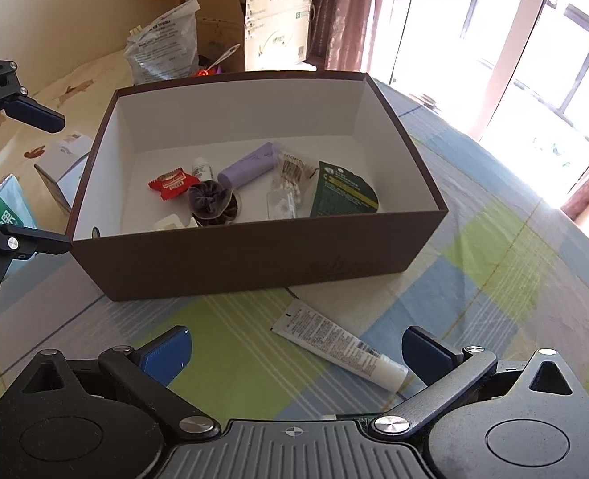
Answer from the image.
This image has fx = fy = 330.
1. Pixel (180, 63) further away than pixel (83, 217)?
Yep
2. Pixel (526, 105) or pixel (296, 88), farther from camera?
Pixel (526, 105)
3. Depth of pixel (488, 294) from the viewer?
36.7 centimetres
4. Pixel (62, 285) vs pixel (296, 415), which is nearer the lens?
Pixel (296, 415)
